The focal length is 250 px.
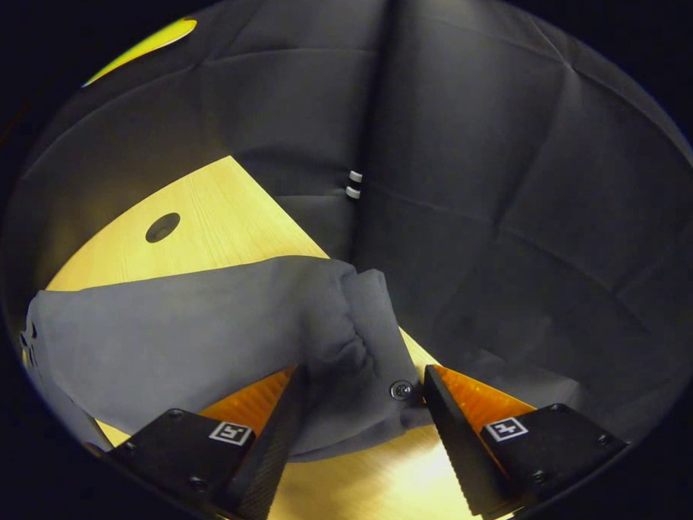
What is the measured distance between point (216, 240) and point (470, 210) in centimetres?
37.3

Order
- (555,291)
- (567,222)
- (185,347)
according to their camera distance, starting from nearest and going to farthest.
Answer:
(185,347)
(567,222)
(555,291)

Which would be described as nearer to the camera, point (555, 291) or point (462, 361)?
point (555, 291)

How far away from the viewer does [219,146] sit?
1.112 ft

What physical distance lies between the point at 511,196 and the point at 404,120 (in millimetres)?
218

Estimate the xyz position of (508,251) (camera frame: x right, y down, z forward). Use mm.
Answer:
(288, -20, 363)

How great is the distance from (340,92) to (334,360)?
438mm

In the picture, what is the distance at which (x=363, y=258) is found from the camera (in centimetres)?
57.2

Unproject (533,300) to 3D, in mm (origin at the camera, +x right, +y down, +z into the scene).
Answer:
(370, 89, 373)

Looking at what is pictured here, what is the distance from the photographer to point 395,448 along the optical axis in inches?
4.10

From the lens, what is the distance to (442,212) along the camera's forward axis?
39.1 cm

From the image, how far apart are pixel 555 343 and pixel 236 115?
81.1 centimetres

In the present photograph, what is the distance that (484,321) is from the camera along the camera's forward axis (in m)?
0.471

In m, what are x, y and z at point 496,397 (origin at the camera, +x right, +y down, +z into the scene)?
(0.069, 0.072, 0.080)

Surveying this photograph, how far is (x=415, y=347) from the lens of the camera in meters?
0.152

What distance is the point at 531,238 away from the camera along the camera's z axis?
0.323 meters

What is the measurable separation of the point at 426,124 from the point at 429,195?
0.457ft

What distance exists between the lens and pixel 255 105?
29.8 cm

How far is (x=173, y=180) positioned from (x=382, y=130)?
37.7cm

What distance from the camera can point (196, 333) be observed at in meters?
0.149

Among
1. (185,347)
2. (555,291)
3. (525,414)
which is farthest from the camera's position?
(555,291)

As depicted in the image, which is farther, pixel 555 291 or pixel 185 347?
pixel 555 291
